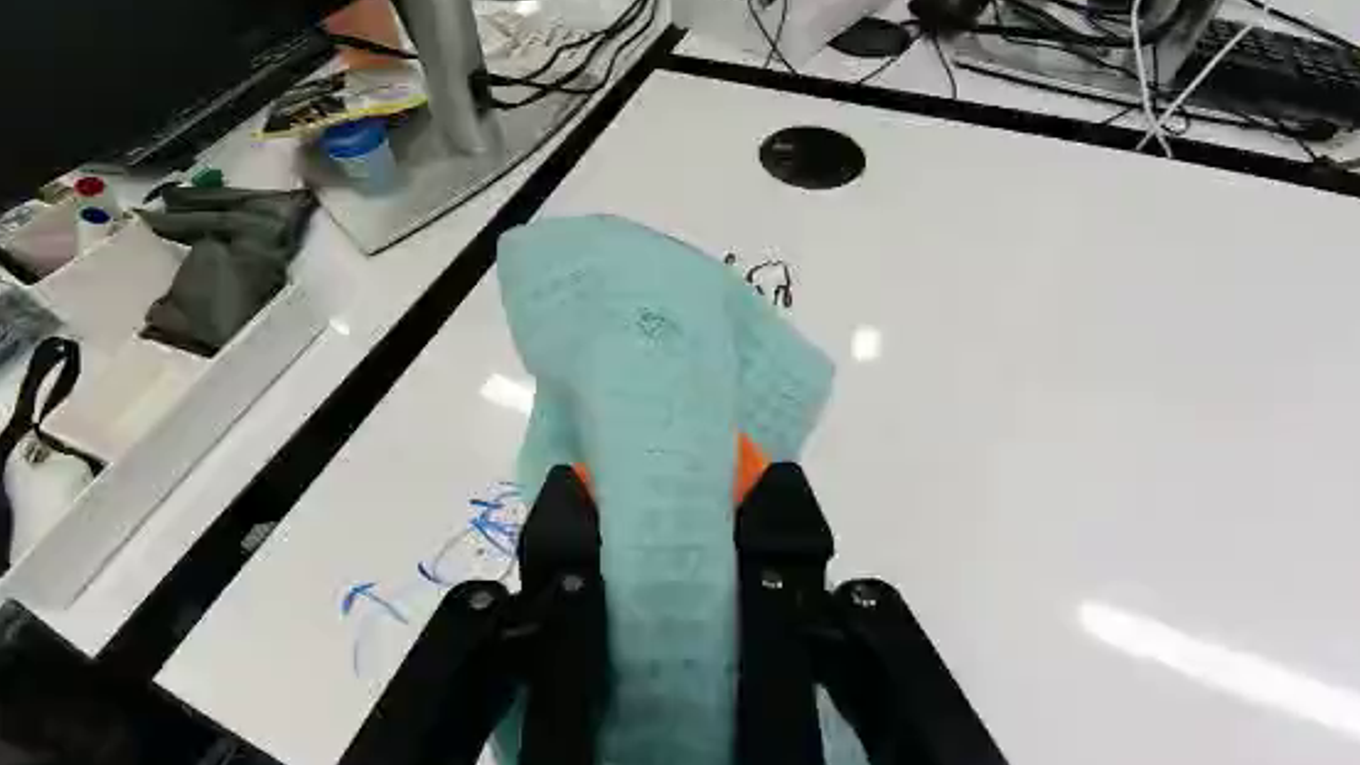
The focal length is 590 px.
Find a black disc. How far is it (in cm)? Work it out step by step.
Position in the image: (810, 158)
Edges: (761, 157), (864, 157)
Size in pixels = 864 - 761 = 103 px
True size ≈ 8.7 cm
Distance = focal length · true size / size in pixels = 590 · 8.7 / 103 = 49.8 cm
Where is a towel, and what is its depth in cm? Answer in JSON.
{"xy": [657, 360], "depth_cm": 13.4}
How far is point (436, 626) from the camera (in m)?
0.118
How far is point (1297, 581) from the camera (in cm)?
27.6
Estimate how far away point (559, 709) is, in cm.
10.0
